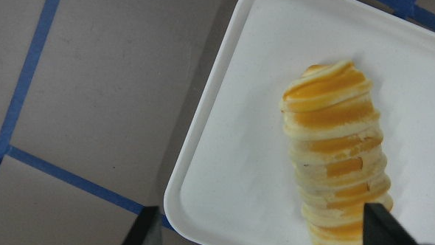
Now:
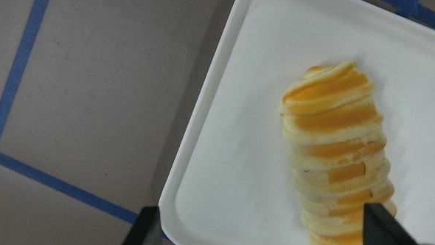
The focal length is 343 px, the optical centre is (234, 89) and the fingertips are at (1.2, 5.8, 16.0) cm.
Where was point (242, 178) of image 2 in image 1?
[245, 172]
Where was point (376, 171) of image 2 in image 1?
[373, 166]
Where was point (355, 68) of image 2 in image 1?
[353, 67]
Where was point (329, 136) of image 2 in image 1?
[328, 132]
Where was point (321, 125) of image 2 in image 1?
[319, 122]
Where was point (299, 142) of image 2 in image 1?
[299, 137]
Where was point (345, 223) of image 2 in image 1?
[343, 215]
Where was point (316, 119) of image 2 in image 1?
[315, 116]
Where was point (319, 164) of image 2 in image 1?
[318, 158]
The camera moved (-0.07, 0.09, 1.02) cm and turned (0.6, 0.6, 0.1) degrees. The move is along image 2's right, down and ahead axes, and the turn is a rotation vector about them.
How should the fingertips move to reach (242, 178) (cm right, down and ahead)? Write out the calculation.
In image 1: (245, 172)
Lens distortion: small
Corrected for the turn = (245, 172) rotated by (-0.6, -0.6, -0.1) degrees = (242, 176)
Shift in y = 176 - 178 = -2 px, too small to triangulate
Estimated depth: about 26.5 cm
Right of the camera = (x - centre x) * depth / focal length = (242 - 234) * 26.5 / 343 = 0.6 cm
Down from the camera = (y - centre y) * depth / focal length = (178 - 89) * 26.5 / 343 = 6.9 cm
Offset = (right, down, depth) - fingertips = (0.6, 6.9, 26.5) - (1.2, 5.8, 16.0) = (-0.6, 1.1, 10.5) cm
Between the fingers? no
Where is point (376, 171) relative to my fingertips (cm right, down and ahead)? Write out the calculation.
In image 1: (373, 166)
Lens distortion: small
Corrected for the turn = (373, 166) rotated by (-0.6, -0.6, -0.1) degrees = (369, 169)
Shift in x = 369 - 376 = -7 px, too small to triangulate
Estimated depth: about 22.3 cm
Right of the camera = (x - centre x) * depth / focal length = (376 - 234) * 22.3 / 343 = 9.2 cm
Down from the camera = (y - centre y) * depth / focal length = (171 - 89) * 22.3 / 343 = 5.3 cm
Offset = (right, down, depth) - fingertips = (9.2, 5.3, 22.3) - (1.2, 5.8, 16.0) = (8.0, -0.5, 6.3) cm
Between the fingers? no
